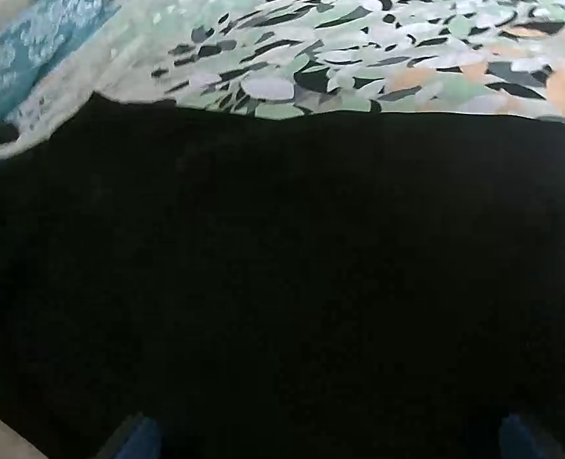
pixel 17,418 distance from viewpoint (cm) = 16.7
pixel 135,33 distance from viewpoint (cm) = 51.0
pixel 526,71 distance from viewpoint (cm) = 18.7
